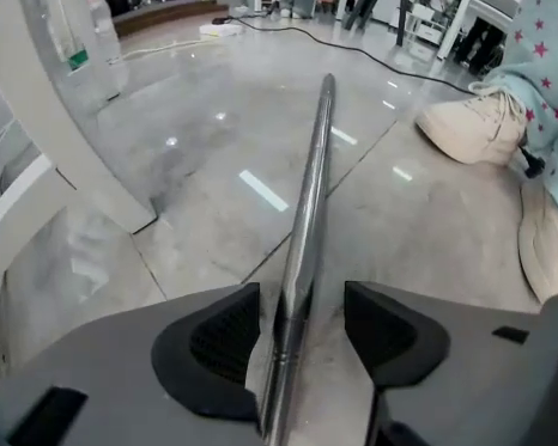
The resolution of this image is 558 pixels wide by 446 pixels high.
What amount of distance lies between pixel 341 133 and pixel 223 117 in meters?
0.144

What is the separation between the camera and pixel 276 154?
0.166m

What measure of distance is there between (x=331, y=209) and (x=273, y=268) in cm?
6.4

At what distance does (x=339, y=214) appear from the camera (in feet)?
0.457

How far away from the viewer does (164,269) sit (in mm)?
121

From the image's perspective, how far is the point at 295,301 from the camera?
11.0 cm

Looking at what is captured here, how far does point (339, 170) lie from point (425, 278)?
0.119 meters

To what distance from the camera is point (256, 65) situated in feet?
0.907

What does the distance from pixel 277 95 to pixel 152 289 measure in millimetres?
266

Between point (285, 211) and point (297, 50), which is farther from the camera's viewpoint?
point (297, 50)

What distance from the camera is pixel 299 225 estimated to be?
127mm

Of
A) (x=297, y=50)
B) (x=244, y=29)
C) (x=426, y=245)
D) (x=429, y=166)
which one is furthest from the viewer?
(x=244, y=29)

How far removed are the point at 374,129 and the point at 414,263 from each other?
0.167 meters

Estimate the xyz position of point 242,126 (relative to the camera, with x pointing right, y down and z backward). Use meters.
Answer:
(-0.043, -0.108, -0.186)

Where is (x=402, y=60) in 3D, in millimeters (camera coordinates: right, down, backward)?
(433, -565, -393)

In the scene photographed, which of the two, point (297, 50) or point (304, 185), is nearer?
point (304, 185)

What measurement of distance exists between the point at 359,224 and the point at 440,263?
0.259 ft

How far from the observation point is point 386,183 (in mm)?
153

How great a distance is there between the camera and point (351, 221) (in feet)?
0.447

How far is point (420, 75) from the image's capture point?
330mm

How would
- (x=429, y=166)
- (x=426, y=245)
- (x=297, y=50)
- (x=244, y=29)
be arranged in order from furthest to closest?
(x=244, y=29) > (x=297, y=50) > (x=429, y=166) > (x=426, y=245)

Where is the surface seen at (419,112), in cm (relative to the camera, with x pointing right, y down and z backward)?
(24.2, -18.4, -22.1)
